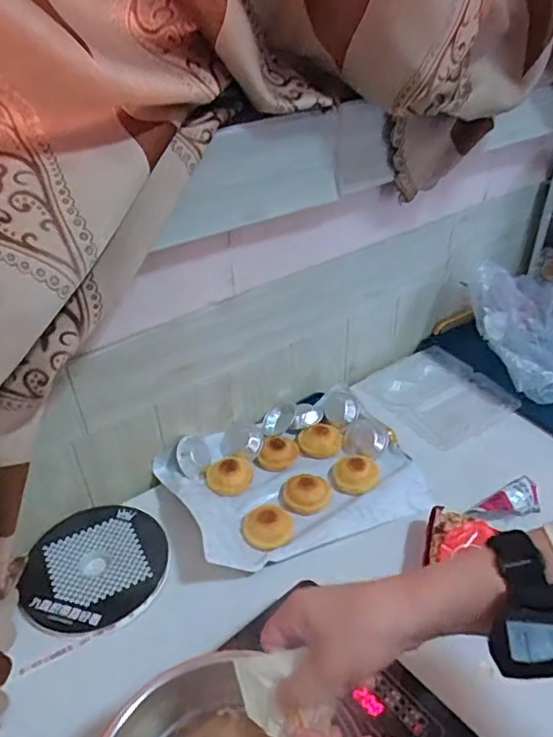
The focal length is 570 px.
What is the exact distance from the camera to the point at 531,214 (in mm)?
1089

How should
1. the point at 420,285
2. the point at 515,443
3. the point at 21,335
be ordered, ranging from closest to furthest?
1. the point at 21,335
2. the point at 515,443
3. the point at 420,285

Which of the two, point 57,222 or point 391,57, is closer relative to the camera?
point 57,222

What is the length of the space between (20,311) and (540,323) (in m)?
0.89

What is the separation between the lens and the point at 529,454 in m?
0.85

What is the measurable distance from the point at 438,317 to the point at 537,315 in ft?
0.57

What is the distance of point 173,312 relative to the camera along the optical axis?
2.372 ft

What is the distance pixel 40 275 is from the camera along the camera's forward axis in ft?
1.60

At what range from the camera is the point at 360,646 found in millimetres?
362

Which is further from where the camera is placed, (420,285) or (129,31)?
(420,285)

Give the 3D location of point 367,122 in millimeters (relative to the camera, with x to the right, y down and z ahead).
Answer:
(114, -309, 714)

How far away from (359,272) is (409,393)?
0.730 ft

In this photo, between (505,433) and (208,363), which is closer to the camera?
(208,363)

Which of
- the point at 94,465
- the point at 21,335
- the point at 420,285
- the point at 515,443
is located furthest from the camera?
the point at 420,285

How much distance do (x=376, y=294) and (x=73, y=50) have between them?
0.63 meters

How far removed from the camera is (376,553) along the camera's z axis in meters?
0.74

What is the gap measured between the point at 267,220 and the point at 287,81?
158 millimetres

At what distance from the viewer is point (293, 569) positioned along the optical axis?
0.71 meters

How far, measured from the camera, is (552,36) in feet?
2.16

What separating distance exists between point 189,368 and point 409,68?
0.47 metres

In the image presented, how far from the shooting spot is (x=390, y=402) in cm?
94.7

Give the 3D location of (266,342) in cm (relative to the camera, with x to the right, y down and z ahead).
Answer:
(-1.5, -3.9, 85.1)

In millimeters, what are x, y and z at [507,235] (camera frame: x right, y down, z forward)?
(459, -264, 1131)
